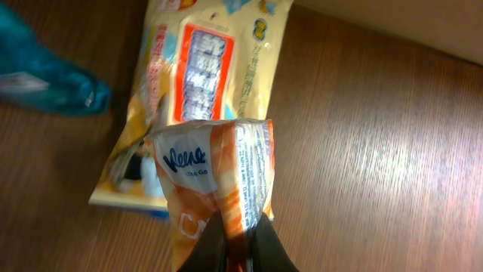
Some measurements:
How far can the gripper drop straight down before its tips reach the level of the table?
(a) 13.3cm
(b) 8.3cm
(a) 13.3cm
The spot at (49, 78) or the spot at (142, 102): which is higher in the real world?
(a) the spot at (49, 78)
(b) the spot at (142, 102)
(a) the spot at (49, 78)
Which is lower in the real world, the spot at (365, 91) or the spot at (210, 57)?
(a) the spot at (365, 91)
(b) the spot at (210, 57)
(a) the spot at (365, 91)
